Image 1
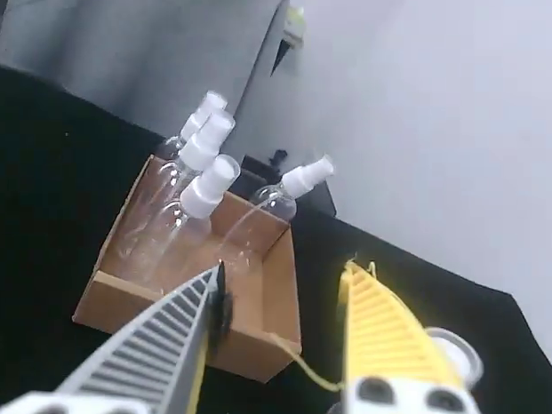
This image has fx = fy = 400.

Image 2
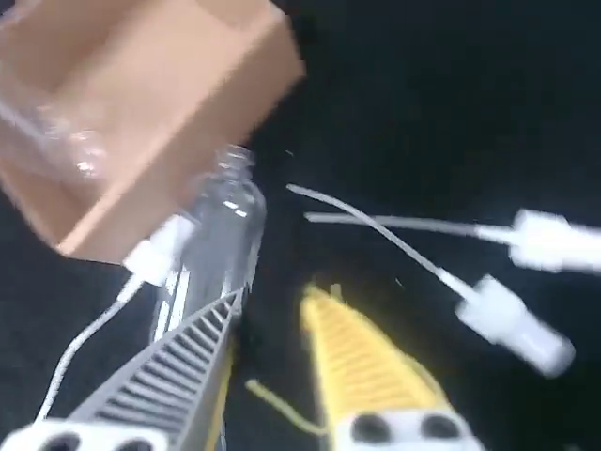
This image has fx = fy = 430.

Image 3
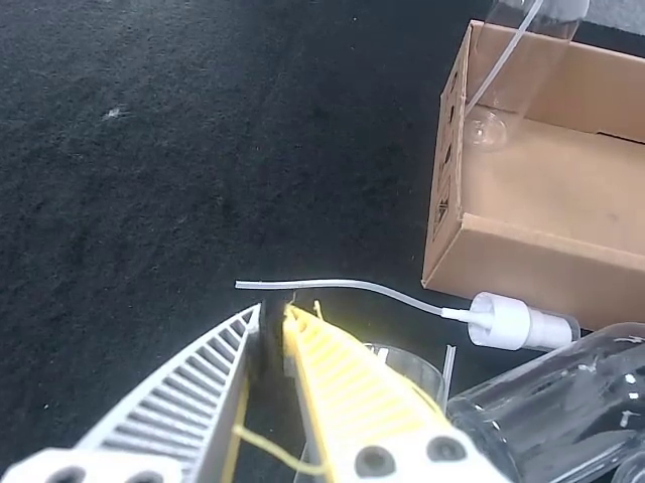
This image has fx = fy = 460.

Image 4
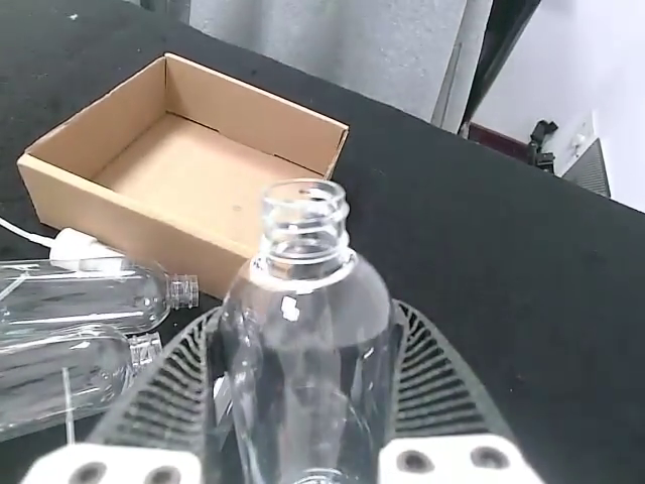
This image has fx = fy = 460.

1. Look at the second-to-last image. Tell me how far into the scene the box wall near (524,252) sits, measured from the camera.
18.1 centimeters
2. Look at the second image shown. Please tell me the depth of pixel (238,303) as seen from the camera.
11.9 centimeters
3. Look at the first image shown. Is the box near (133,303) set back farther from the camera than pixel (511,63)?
no
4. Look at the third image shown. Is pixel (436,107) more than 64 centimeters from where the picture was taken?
no
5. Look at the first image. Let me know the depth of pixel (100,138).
46.9 centimeters
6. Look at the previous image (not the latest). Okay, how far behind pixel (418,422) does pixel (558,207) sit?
17.2 centimeters
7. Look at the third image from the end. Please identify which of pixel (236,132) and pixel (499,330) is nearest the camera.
pixel (499,330)
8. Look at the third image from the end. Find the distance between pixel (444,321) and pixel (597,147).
11.1 centimeters
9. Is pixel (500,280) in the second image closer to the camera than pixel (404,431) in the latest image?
no
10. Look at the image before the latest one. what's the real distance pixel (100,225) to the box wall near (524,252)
20.3 centimeters
